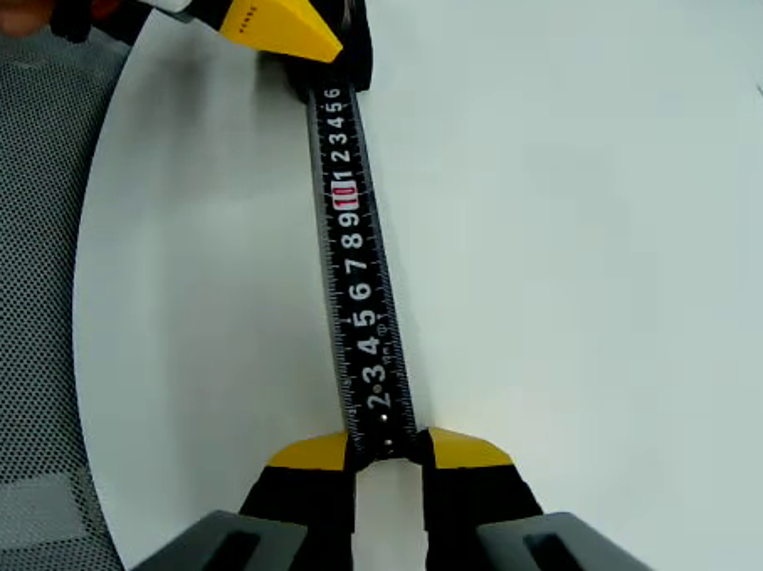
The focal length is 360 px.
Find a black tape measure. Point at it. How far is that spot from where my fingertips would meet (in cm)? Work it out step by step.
Where the fingertips would meet: pixel (403, 426), depth ≈ 12.5 cm
Black tape measure: pixel (367, 348), depth ≈ 11.9 cm
Forward = object depth - fingertip depth = 11.9 - 12.5 = -0.6 cm
Right of the fingertips ≈ -1.3 cm
Down from the fingertips ≈ -3.3 cm
Straight-line distance = sqrt(forward^2 + right^2 + down^2) = sqrt((-0.6)^2 + (-1.3)^2 + (-3.3)^2) = 3.6 cm
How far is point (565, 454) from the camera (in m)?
0.12
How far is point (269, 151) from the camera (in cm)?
16.2
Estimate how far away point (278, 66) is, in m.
0.18
